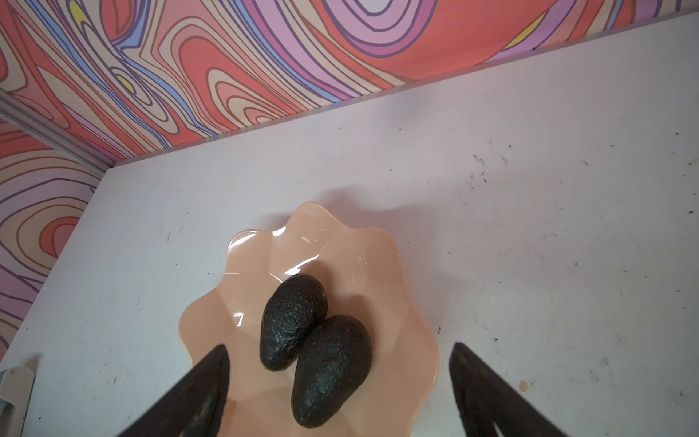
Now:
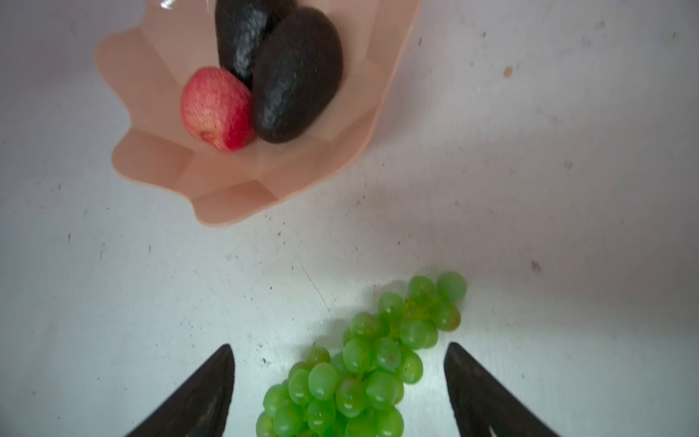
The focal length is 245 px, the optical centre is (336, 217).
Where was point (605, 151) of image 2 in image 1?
out of view
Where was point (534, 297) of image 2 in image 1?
out of view
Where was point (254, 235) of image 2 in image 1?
out of view
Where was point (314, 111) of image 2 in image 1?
[344, 402]
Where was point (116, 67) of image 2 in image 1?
[192, 324]
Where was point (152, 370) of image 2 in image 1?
out of view
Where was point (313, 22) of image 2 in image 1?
[350, 341]
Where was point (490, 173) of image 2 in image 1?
out of view
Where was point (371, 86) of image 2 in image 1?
[396, 405]
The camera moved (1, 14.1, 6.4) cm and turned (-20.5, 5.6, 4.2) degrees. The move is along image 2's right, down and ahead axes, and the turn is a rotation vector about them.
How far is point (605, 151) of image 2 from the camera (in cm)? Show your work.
Same point in image 1: out of view, so can't triangulate
Estimated depth ≈ 16.5 cm
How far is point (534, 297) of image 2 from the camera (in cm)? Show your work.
Same point in image 1: out of view, so can't triangulate
Estimated depth ≈ 16.6 cm
